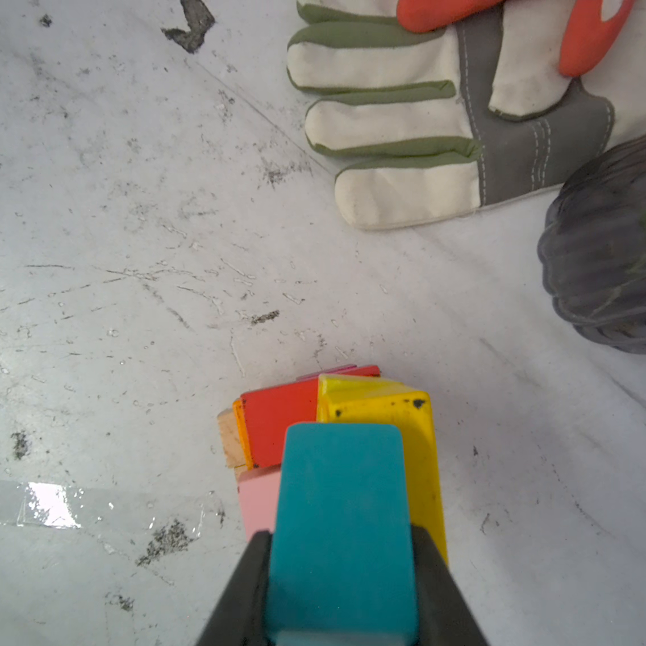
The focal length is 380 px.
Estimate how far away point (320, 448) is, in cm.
9.5
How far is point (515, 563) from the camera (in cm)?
21.3
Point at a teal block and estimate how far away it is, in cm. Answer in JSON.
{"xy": [343, 592], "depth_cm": 7.6}
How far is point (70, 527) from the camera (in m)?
0.19
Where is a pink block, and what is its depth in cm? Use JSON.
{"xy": [259, 481], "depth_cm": 15.8}
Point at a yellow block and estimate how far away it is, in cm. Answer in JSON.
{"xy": [400, 401], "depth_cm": 10.5}
